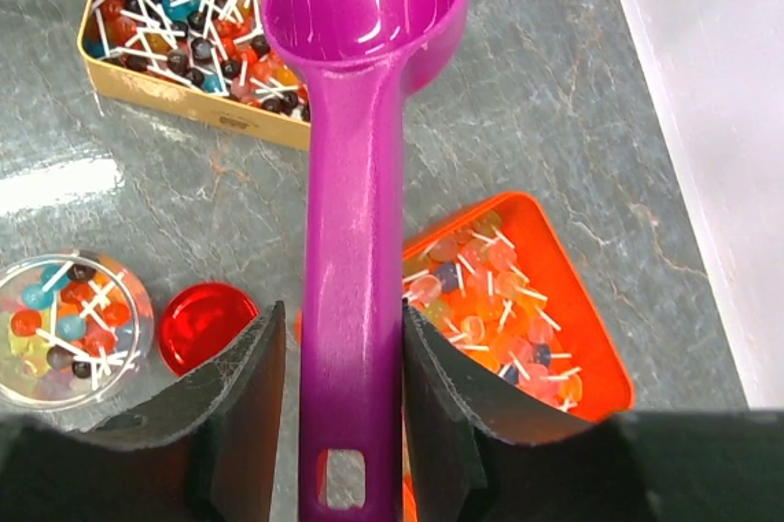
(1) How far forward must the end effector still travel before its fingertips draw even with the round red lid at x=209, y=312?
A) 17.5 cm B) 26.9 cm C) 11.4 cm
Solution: C)
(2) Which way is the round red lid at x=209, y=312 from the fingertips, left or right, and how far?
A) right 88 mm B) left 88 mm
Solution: B)
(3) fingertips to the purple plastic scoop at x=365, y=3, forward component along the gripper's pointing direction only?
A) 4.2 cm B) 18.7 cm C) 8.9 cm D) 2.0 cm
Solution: C)
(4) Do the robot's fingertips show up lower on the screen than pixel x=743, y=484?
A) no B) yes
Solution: A)
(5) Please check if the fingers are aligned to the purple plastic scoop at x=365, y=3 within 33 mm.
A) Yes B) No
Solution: B)
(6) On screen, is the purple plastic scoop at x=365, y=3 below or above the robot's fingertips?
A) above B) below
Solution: A)
